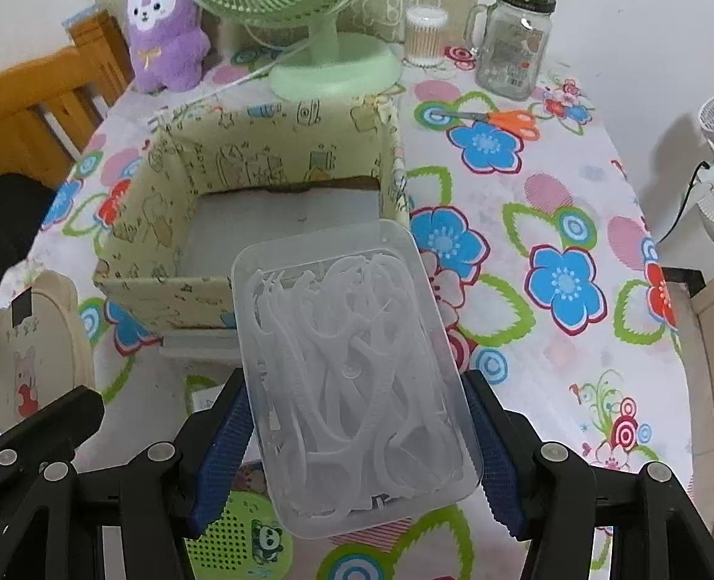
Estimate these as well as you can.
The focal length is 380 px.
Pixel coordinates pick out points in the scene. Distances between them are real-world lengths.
Question: Based on this photo, what's the distance between the spot at pixel (68, 350) and the spot at pixel (126, 246)? Round it. Reply in plain English.
Answer: A straight line from the spot at pixel (68, 350) to the spot at pixel (126, 246) would be 14 cm long.

Question: How far is it from the spot at pixel (632, 57) over to the spot at pixel (164, 52)? Round it. Reply in plain English.
Answer: The 3D distance between the spot at pixel (632, 57) and the spot at pixel (164, 52) comes to 72 cm.

Question: Tell me how far into the scene the spot at pixel (117, 10) sits, measured from the camera. Round it. Reply in plain English.
Answer: The depth at the spot at pixel (117, 10) is 40 cm.

